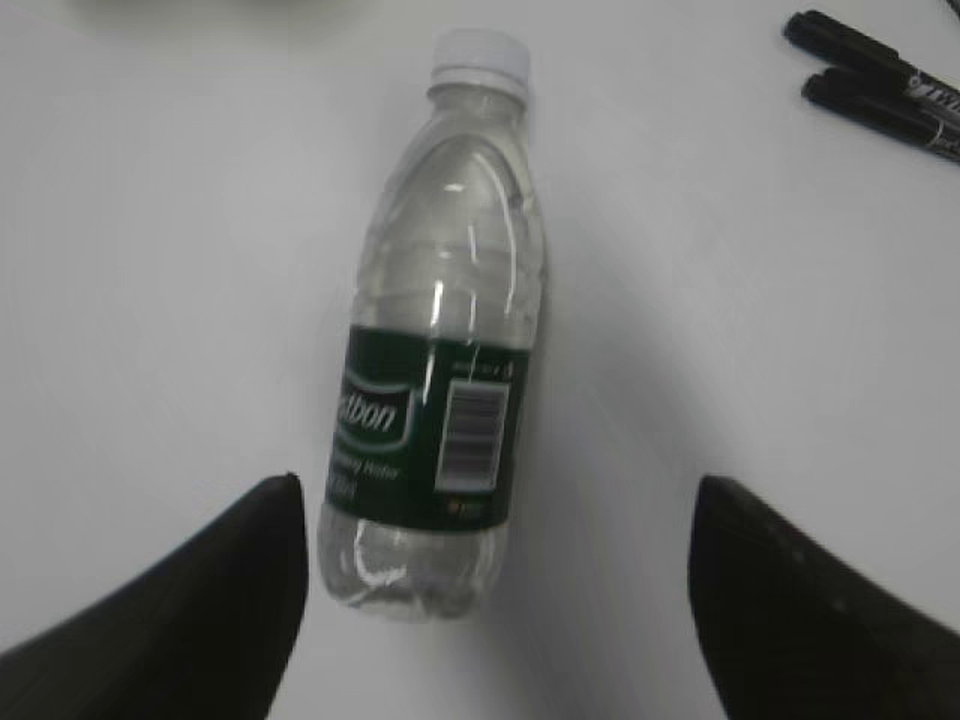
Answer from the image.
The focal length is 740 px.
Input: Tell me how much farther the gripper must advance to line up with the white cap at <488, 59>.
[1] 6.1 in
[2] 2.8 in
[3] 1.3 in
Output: 1
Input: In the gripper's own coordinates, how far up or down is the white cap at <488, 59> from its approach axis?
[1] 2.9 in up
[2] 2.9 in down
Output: 1
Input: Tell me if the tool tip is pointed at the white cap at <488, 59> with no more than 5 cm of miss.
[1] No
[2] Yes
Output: 1
